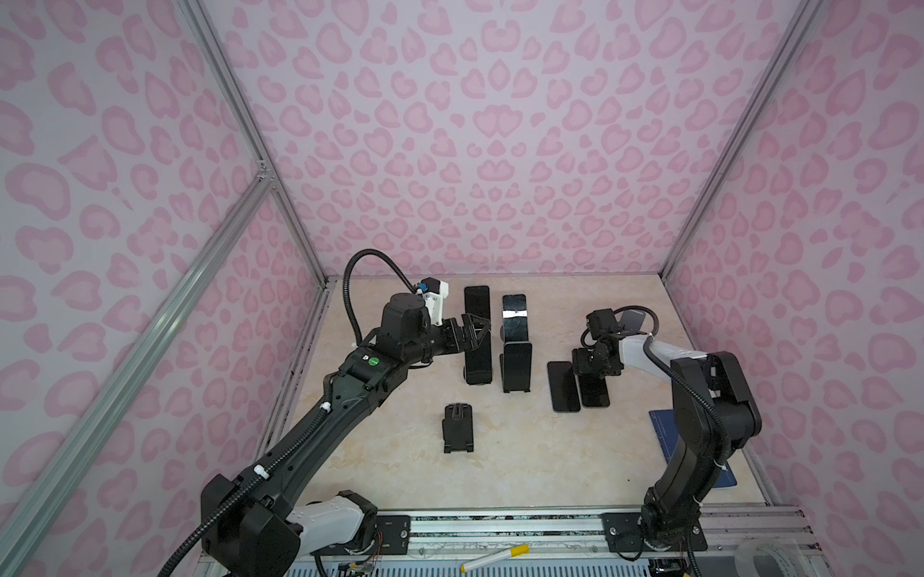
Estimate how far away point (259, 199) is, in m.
0.859
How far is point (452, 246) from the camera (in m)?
1.169
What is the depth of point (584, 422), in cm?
91.0
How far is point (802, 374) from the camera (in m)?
0.779
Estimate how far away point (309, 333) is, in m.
1.115
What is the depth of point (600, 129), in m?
0.901
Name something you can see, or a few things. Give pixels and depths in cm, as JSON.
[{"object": "white cable coil", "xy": [787, 551], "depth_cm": 69.2}, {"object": "aluminium base rail", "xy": [553, 543], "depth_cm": 74.0}]
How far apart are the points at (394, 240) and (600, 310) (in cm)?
67.2
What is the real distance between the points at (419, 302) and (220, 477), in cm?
33.1
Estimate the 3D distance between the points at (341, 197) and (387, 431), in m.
0.659
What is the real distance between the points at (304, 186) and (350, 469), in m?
0.750
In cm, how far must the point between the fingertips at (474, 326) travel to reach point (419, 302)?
19.3
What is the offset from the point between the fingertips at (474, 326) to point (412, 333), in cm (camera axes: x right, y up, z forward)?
-9.9, -0.4, -16.7
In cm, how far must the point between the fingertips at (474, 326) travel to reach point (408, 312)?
21.7
